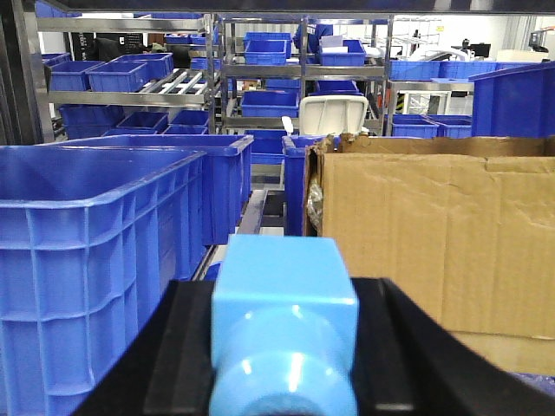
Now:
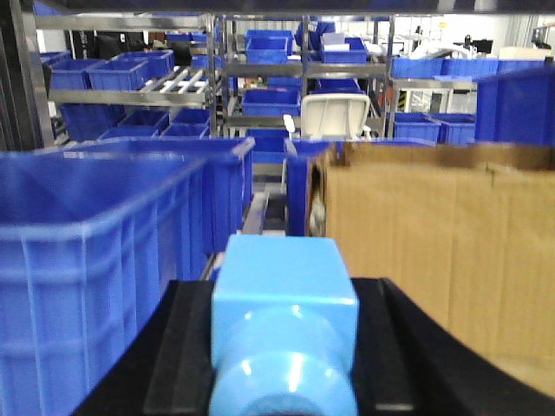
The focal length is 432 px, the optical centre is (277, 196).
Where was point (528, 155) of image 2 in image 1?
[522, 144]
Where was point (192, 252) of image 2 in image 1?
[191, 241]
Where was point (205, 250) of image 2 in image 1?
[205, 243]
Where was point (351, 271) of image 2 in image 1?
[347, 252]
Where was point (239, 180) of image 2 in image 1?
[238, 176]
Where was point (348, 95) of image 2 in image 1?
[346, 97]
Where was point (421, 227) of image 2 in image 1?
[415, 208]
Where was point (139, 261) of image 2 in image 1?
[139, 241]
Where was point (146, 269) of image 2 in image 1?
[146, 250]
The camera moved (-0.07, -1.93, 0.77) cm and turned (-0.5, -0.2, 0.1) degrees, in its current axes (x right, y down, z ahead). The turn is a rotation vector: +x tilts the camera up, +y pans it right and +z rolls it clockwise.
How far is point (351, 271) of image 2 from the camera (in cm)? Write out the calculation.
Same point in image 1: (347, 252)
Lens distortion: small
Without the rotation = (347, 252) rotated by (0.5, 0.2, -0.1) degrees = (349, 248)
Shift in y = 248 − 271 = -23 px
Pixels from centre = 248 − 196 = 52 px
Depth = (focal length × move down − pixels from centre × move ahead) / shift = (432 × (-1.93) − 52 × 0.77) / (-23) = (-833.76 − 40.04) / (-23) = -873.8 / (-23) = 38.0 cm
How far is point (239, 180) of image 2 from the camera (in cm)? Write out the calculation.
Same point in image 1: (238, 176)
Lens distortion: small
Without the rotation = (238, 176) rotated by (0.5, 0.2, -0.1) degrees = (239, 172)
Shift in y = 172 − 180 = -8 px, too small to triangulate
Depth by eye ≈ 77.2 cm
